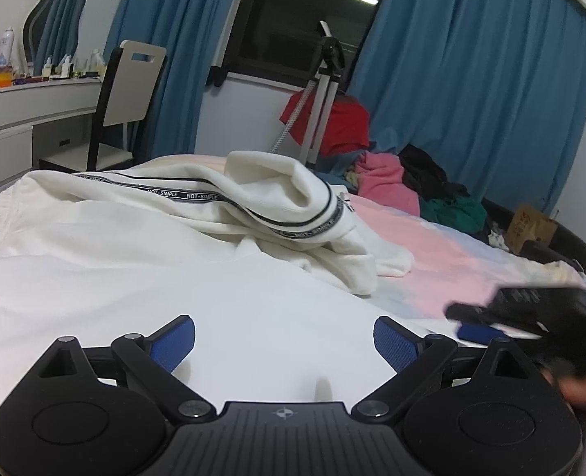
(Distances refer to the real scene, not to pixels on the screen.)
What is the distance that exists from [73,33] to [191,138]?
3.357ft

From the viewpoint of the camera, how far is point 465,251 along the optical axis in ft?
1.81

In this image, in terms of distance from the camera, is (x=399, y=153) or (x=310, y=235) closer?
(x=310, y=235)

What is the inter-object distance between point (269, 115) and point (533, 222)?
5.681 feet

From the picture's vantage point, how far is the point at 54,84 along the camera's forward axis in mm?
812

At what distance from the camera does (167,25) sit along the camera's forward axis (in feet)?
4.72

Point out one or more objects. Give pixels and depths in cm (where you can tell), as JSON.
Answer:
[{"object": "white garment", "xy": [90, 272]}, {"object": "white dresser", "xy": [16, 112]}, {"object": "chair", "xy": [134, 84], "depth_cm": 107.4}, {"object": "metal stand", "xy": [323, 96]}, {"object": "cardboard box", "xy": [531, 227], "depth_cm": 142.5}]

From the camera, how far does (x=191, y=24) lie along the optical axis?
4.627 feet

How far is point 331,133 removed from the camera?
55.08 inches

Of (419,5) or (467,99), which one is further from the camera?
(467,99)

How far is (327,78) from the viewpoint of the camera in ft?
3.66

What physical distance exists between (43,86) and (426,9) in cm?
193.8

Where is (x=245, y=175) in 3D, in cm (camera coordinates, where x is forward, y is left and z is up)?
(33.1, 5.2, 6.9)

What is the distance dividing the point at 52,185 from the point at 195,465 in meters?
0.42

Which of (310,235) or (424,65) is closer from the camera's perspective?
(310,235)

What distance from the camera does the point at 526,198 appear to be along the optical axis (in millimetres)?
1696

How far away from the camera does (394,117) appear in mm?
1633

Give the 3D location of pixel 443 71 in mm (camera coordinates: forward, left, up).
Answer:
(1472, -895, 986)
